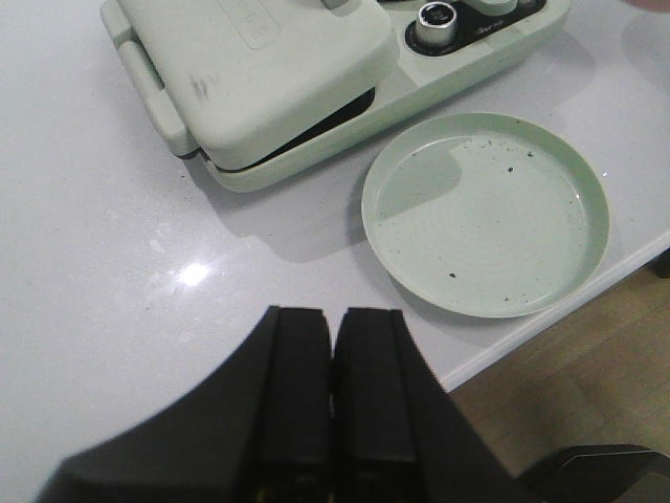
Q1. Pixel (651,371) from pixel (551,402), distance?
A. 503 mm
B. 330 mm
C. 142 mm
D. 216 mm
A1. D.

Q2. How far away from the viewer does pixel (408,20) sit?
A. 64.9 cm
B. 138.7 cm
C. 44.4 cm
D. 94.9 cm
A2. C.

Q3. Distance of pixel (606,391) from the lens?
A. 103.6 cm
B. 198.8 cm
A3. A.

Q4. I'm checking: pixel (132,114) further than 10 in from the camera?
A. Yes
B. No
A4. A.

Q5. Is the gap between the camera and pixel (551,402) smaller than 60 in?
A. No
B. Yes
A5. B.

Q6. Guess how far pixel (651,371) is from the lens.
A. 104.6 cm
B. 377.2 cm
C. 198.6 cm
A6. A.

